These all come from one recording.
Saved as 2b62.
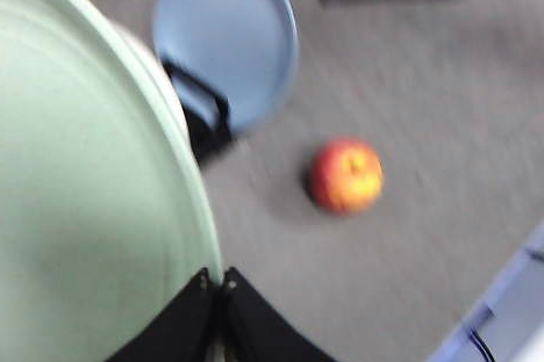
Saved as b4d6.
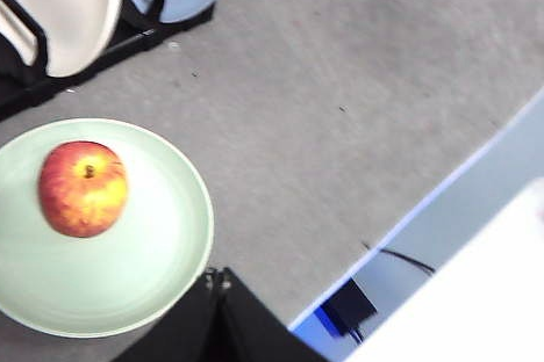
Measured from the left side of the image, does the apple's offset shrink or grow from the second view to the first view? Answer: grow
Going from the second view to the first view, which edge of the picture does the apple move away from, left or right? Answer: left
